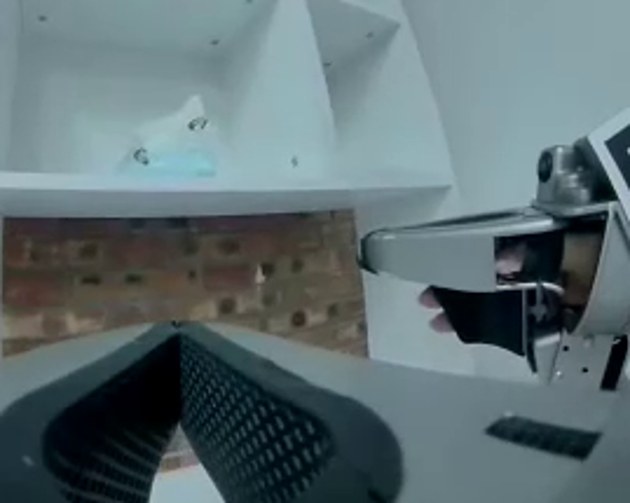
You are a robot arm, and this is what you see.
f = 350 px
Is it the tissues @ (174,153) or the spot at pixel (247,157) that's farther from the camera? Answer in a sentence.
Of the tissues @ (174,153) and the spot at pixel (247,157), the one farther from the camera is the spot at pixel (247,157).
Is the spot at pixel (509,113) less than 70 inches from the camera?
Yes
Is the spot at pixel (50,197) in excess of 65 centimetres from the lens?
No
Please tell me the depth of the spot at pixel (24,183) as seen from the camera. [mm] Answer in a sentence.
Looking through the camera, the spot at pixel (24,183) is about 220 millimetres away.
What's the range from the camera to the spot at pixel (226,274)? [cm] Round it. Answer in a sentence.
Looking through the camera, the spot at pixel (226,274) is about 68 centimetres away.
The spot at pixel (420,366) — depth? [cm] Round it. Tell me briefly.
The depth of the spot at pixel (420,366) is 74 centimetres.
